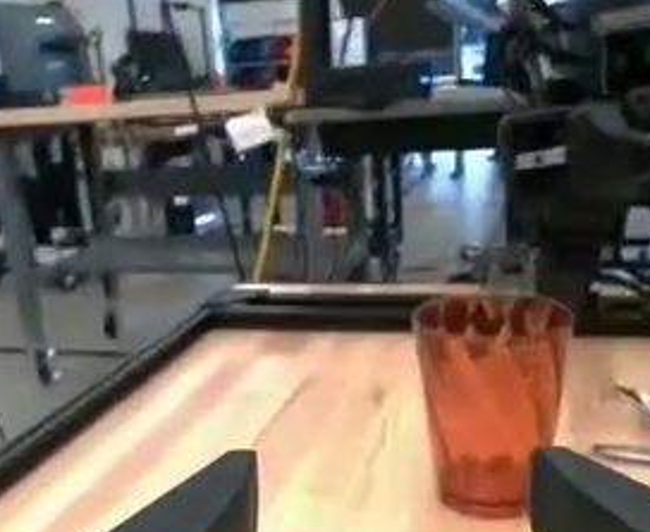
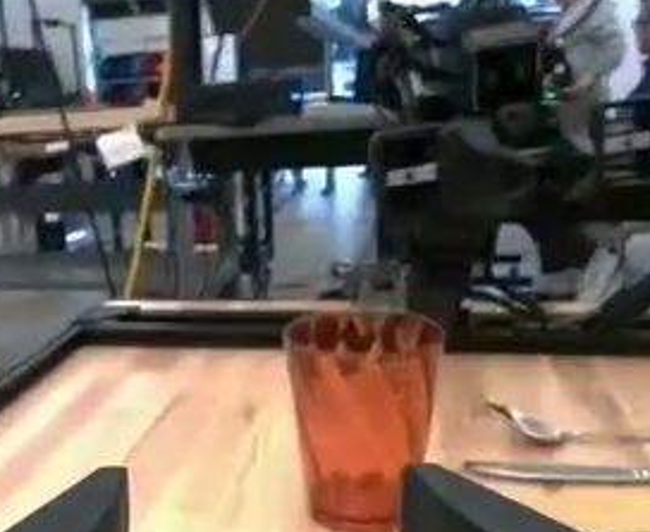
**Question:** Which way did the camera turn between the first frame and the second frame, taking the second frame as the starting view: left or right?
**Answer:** left

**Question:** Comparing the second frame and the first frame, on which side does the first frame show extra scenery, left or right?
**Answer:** left

